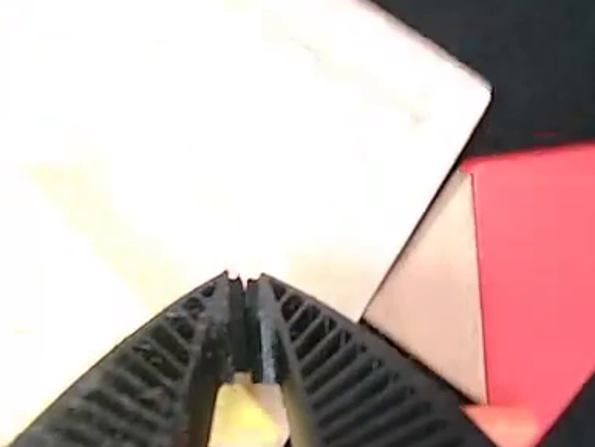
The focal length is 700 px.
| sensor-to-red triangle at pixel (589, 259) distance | 14.3 cm |
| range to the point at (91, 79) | 13.1 cm |
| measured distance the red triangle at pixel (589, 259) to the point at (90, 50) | 10.6 cm |
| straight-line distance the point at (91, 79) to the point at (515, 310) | 9.5 cm |
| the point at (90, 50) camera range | 13.0 cm |
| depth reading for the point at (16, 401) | 13.8 cm |
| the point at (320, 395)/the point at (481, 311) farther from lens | the point at (481, 311) |
